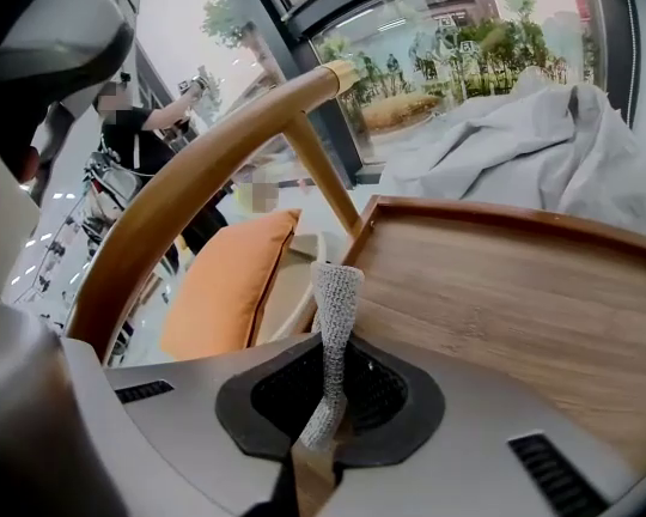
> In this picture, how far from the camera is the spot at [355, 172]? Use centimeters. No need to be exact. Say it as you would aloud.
Seventy-two centimetres
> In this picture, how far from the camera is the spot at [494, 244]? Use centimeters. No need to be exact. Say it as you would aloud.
Ten centimetres
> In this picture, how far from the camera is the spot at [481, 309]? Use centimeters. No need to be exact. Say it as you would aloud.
Nine centimetres
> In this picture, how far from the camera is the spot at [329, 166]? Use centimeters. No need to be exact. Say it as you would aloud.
Thirteen centimetres
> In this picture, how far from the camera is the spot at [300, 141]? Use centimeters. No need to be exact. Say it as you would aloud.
Eleven centimetres
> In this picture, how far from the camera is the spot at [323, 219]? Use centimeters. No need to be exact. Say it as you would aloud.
Seventy-three centimetres
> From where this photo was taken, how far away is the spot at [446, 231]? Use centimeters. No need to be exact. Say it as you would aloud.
Twelve centimetres
